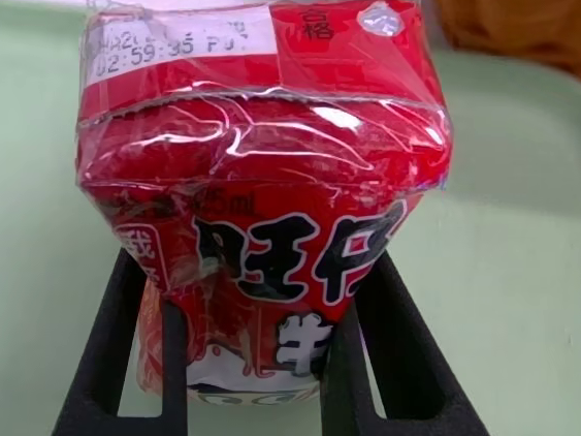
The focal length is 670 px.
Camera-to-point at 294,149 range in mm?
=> 79
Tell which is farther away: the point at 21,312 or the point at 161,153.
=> point at 21,312
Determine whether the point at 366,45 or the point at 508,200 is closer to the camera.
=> point at 366,45
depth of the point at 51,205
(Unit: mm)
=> 193
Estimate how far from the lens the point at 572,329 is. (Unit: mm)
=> 183
